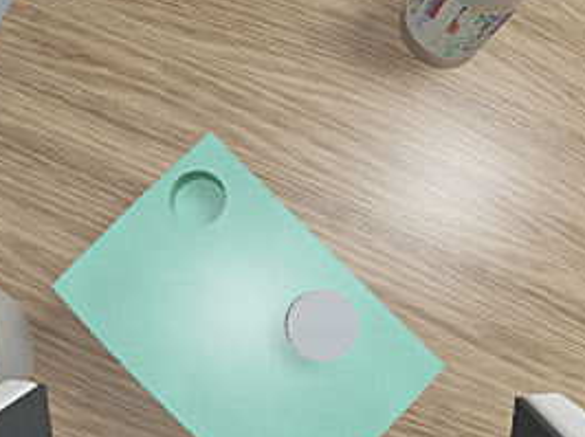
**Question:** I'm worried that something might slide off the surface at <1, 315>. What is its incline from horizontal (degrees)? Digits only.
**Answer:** 86

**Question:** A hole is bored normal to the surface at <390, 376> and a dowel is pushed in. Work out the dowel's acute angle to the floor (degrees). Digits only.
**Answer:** 90

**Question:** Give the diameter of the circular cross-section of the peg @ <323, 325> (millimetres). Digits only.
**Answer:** 29

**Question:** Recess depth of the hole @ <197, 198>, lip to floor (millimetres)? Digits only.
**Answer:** 17

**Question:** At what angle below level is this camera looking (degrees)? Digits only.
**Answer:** 80

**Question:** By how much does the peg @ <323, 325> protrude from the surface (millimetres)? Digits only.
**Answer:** 11

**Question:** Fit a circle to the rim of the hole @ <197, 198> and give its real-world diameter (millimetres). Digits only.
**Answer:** 24

